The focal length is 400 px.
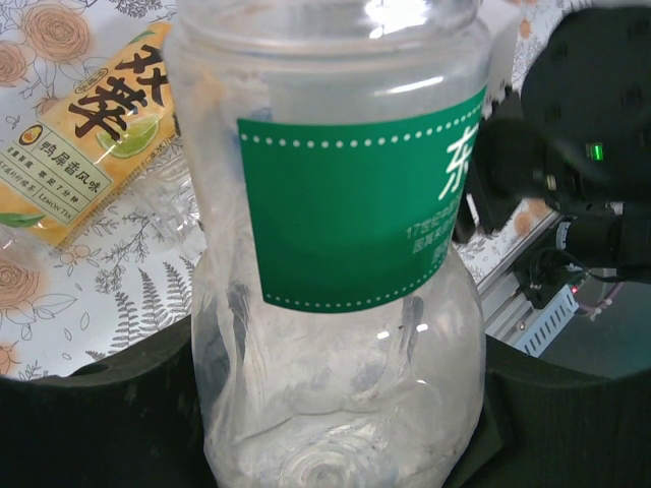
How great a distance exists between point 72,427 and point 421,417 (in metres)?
0.061

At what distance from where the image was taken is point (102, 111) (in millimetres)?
234

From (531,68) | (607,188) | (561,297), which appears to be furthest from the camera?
(561,297)

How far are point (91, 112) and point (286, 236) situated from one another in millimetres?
221

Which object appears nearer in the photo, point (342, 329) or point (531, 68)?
point (342, 329)

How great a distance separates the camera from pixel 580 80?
0.162 m

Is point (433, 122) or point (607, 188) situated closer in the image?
point (433, 122)

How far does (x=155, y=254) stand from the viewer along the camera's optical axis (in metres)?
0.303

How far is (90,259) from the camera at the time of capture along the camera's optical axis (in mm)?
284

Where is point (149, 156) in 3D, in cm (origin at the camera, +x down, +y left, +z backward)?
(-5.8, 11.3, -26.1)

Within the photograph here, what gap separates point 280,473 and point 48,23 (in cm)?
33.3

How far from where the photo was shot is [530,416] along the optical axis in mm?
60

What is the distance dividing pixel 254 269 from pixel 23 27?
1.018 feet

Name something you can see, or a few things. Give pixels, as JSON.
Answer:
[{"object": "green-labelled clear plastic bottle", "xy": [336, 254]}]

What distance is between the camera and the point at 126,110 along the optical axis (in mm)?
240

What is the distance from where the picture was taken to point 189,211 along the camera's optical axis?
12.35 inches

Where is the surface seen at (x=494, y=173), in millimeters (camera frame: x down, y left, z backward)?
(-47, -114, -262)

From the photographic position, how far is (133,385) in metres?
0.063
